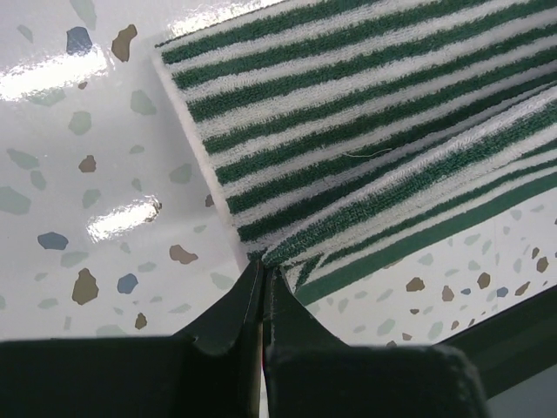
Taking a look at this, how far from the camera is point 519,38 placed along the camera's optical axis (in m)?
0.226

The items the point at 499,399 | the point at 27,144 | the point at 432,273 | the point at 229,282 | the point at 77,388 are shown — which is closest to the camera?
the point at 77,388

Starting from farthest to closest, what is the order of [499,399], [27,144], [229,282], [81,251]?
[499,399] → [229,282] → [81,251] → [27,144]

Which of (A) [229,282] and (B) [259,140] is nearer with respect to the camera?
(B) [259,140]

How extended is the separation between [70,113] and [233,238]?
117 millimetres

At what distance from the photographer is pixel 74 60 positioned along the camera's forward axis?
17.6cm

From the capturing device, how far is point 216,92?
0.638 ft

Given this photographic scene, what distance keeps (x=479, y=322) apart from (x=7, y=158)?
1.343ft

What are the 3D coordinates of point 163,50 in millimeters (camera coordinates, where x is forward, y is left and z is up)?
(184, 66, 88)

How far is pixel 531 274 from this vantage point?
337 millimetres

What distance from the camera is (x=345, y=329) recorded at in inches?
11.55

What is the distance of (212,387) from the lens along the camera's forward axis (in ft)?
0.163

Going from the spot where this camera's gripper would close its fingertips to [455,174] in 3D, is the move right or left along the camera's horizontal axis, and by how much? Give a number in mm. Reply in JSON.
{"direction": "right", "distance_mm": 91}

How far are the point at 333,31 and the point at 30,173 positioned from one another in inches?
7.57

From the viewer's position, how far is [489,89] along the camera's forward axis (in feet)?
0.756

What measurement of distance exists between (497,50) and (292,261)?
20.2 centimetres

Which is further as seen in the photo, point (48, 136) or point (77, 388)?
point (48, 136)

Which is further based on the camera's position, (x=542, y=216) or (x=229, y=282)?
(x=542, y=216)

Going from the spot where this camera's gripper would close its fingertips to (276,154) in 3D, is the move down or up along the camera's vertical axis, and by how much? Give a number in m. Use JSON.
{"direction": "up", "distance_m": 0.060}

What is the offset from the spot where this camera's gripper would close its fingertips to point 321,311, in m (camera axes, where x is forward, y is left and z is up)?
(0.130, -0.039, -0.057)

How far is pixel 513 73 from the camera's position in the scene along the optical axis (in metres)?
0.231

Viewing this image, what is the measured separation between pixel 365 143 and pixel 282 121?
0.057m

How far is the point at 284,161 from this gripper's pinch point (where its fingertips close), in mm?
86

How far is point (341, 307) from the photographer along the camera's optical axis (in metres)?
0.283

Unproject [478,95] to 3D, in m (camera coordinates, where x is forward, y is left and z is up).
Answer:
(0.230, -0.133, 0.080)

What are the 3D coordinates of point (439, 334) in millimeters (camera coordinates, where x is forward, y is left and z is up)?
(329, -152, -120)

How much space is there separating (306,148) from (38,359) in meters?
0.194
